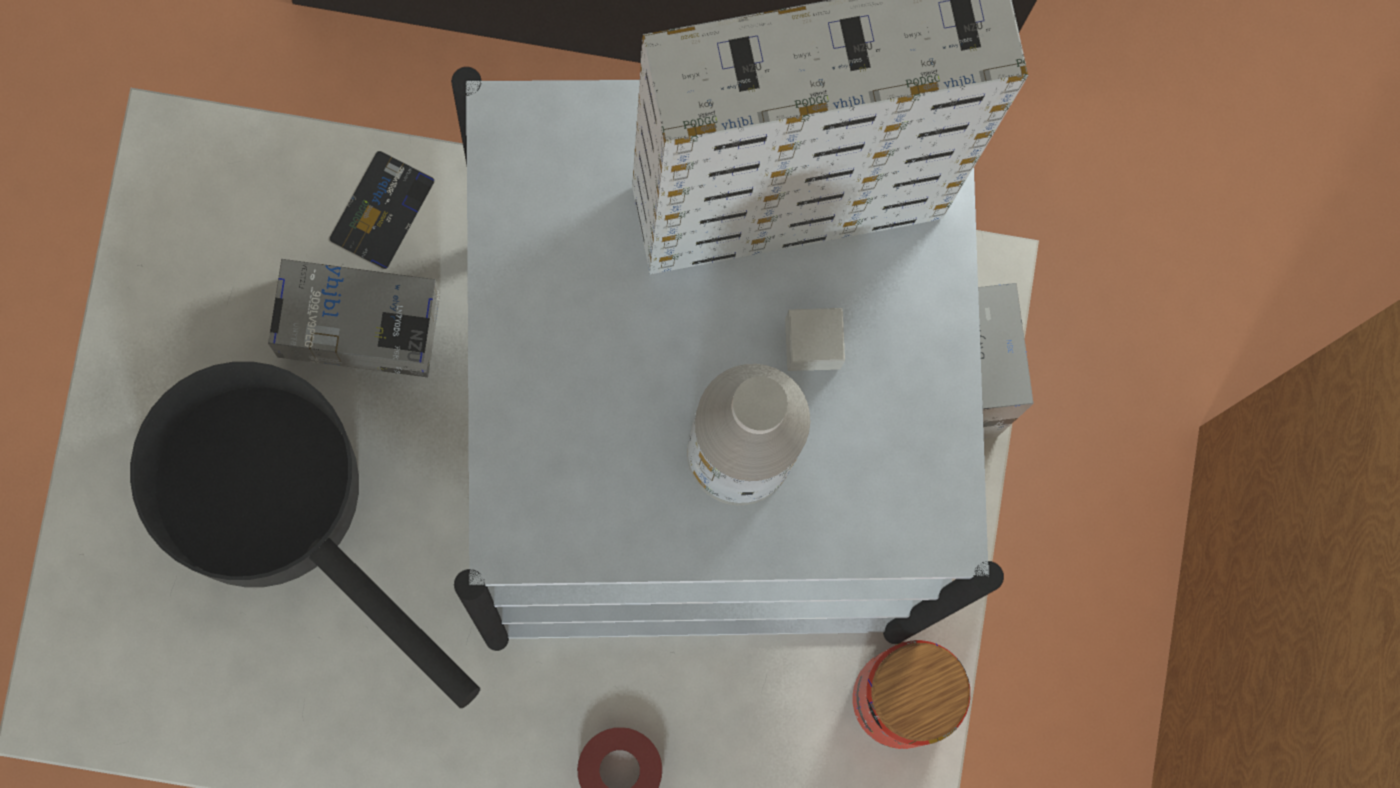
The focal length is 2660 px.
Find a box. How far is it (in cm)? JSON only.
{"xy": [354, 318], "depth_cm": 209.1}
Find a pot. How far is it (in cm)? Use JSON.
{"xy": [264, 494], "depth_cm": 212.9}
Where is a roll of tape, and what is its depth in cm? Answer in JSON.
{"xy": [623, 743], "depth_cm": 209.5}
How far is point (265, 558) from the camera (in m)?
2.121
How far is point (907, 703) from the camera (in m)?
1.995
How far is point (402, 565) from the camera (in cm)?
212.8
